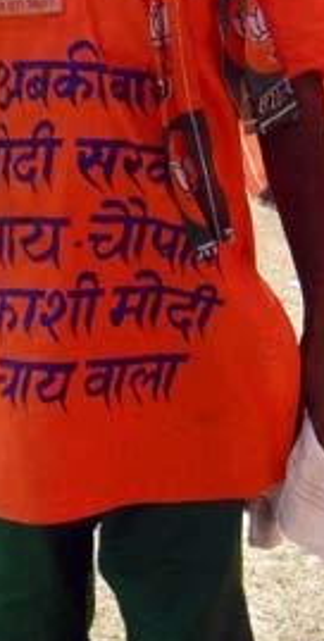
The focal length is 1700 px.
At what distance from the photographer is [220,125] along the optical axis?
209 cm

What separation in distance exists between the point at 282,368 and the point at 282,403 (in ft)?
0.15

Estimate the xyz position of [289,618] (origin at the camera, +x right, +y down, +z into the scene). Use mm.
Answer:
(270, 631, 3649)

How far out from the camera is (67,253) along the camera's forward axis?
6.74 feet

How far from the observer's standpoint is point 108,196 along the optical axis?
2.04 m

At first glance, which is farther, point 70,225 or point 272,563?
point 272,563

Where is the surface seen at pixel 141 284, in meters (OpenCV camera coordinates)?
(-0.02, -0.04, 2.06)

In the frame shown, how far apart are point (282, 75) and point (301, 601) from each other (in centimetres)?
189

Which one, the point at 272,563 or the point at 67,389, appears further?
the point at 272,563

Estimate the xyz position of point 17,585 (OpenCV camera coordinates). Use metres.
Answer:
(-0.18, 0.33, 2.16)

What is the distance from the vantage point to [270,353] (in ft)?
7.09

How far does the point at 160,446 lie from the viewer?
2.08 metres

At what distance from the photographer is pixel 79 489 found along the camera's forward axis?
2059 mm

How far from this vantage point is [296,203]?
2.16m

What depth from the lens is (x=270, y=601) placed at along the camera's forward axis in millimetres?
3721

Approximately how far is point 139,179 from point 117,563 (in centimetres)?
49

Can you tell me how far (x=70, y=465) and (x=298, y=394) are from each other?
354 millimetres

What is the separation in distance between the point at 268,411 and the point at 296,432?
4.1 inches

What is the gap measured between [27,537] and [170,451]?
0.21 m

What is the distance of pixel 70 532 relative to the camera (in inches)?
85.5

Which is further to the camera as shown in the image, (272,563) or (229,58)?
(272,563)
